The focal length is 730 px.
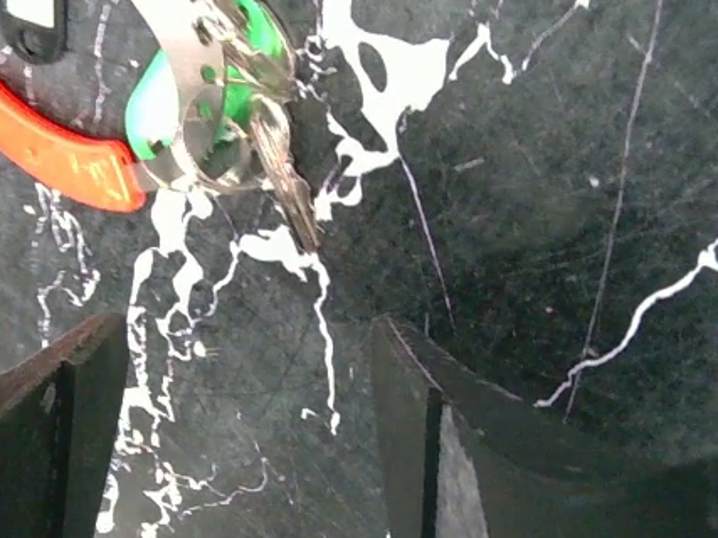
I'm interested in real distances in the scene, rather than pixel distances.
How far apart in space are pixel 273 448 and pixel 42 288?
9.4cm

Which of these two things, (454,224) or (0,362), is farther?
(0,362)

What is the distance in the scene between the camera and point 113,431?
0.423 ft

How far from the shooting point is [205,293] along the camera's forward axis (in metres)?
0.184

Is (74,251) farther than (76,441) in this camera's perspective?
Yes

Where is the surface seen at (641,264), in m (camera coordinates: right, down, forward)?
(0.046, -0.001, 0.124)

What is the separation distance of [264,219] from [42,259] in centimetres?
9.5

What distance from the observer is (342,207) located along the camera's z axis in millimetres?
151

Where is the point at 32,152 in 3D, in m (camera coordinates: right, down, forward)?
(-0.089, -0.032, 0.189)

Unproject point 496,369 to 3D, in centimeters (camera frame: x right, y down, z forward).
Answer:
(2.6, 1.9, 14.7)

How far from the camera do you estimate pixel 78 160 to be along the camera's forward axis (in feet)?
0.585

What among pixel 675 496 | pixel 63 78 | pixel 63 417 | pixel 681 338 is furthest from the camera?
pixel 63 78

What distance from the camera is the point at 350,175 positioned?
0.147 metres

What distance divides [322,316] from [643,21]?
0.089 meters

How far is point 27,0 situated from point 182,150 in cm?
7.0

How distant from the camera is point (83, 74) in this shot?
6.97 inches

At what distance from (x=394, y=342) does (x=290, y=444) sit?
78mm

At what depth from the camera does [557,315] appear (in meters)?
0.135

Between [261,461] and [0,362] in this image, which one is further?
[0,362]

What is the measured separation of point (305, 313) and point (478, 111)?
0.211 feet

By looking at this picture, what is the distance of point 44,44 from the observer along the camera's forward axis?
0.180 metres

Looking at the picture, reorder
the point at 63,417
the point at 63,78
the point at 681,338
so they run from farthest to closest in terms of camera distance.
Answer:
the point at 63,78 > the point at 681,338 > the point at 63,417

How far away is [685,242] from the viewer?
0.392ft
